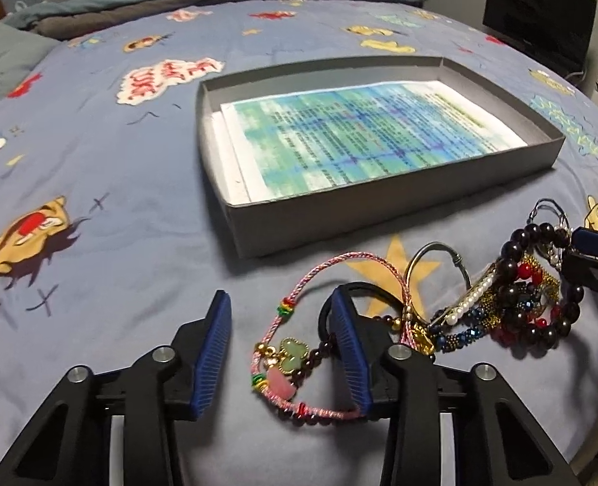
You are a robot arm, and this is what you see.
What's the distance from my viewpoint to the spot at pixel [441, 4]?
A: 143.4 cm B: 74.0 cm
A
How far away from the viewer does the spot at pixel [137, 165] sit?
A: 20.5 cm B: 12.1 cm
A
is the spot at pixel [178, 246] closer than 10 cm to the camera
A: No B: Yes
A
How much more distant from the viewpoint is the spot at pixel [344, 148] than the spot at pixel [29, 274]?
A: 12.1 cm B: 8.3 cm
B
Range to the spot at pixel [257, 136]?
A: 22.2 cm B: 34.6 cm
A
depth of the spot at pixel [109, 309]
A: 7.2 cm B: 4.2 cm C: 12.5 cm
C
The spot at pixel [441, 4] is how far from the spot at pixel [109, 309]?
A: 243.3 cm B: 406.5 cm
A
